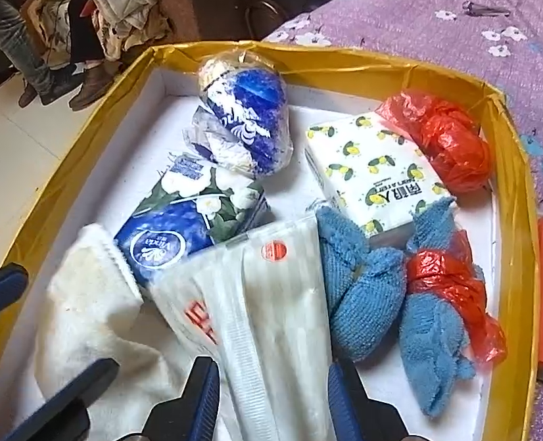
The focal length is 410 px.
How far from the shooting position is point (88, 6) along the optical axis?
55.62 inches

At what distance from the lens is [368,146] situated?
0.195 meters

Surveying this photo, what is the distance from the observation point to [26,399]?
165 mm

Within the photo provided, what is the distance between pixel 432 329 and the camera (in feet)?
0.466

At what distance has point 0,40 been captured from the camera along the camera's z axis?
1.421 m

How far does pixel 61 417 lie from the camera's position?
4.03 inches

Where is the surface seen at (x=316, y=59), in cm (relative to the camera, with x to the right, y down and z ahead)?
(2.7, -9.7, 22.8)

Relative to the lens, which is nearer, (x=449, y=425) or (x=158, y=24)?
(x=449, y=425)

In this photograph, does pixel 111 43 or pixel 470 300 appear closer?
pixel 470 300

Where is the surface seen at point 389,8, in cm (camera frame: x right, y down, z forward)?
(10.6, -19.5, 32.0)

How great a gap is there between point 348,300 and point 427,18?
293 millimetres

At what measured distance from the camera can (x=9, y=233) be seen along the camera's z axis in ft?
4.388

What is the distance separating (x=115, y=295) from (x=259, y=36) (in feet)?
4.480

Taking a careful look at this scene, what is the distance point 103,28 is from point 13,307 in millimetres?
1667

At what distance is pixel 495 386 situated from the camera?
0.458ft

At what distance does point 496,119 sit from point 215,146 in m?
0.154
